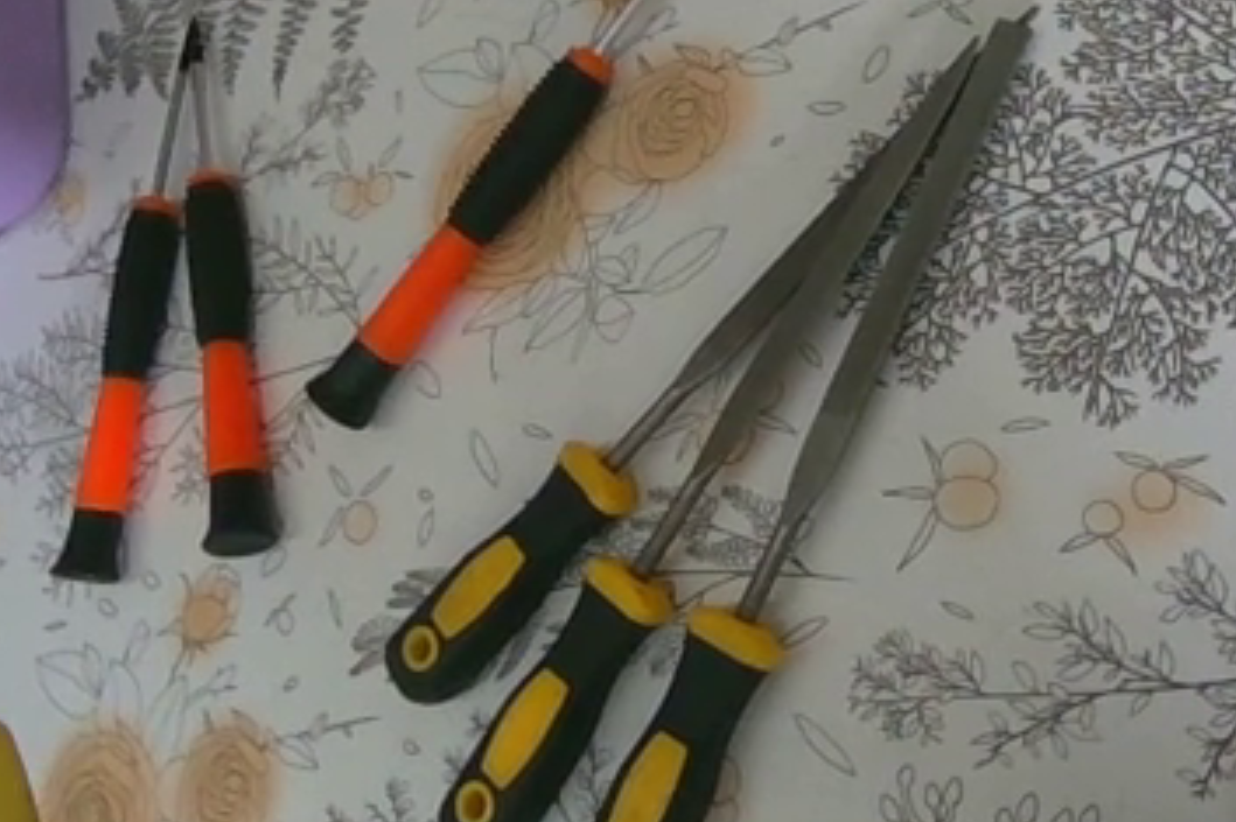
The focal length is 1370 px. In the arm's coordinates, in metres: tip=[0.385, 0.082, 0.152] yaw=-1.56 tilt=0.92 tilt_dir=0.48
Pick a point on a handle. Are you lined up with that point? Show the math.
Handle: at (530, 750)
Where the gripper would land if it went straight down: (1147, 760)
Offset right in the image ~ -0.103 m
Offset up in the image ~ 0.003 m
Image right, in the arm's axes = (cos(yaw), sin(yaw)) = (cos(-1.56), sin(-1.56)) = (0.011, -1.000)
Image up, in the arm's axes = (-sin(yaw), cos(yaw)) = (1.000, 0.011)
Move = offset right * image right + offset up * image up = -0.103 * (0.011, -1.000) + 0.003 * (1.000, 0.011) = (0.002, 0.103) m
Goal = tip + move = (0.385, 0.082) + (0.002, 0.103) = (0.387, 0.185) m
Distance to move = sqrt(0.002**2 + 0.103**2) = 0.103 m
Lined up (within 0.02 m)? 0.103 >= 0.02, so no
